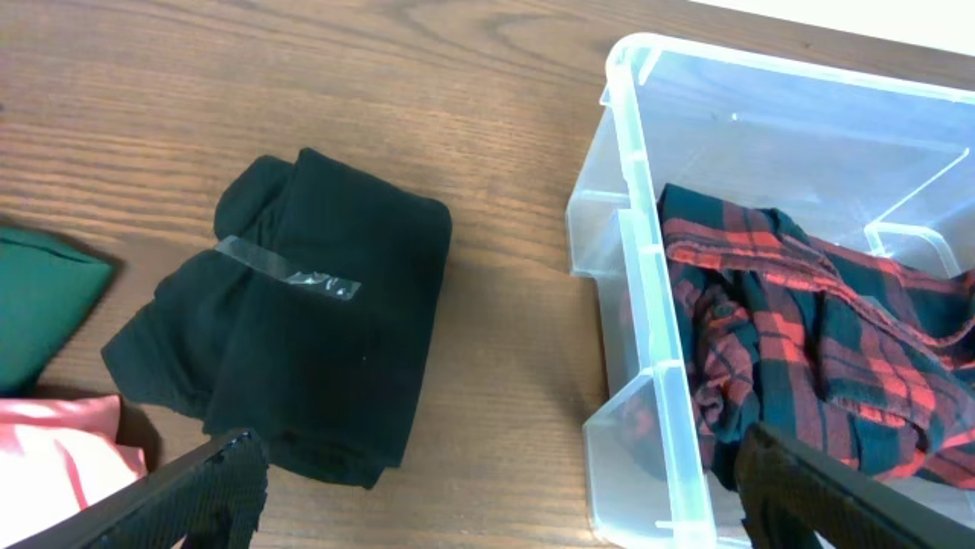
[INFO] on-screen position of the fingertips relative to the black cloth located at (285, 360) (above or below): Below.
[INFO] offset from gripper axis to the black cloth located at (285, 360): Left by 10.1 cm, then down by 7.3 cm.
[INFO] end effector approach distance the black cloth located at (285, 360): 13.0 cm.
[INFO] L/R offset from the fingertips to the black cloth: Left by 10.1 cm.
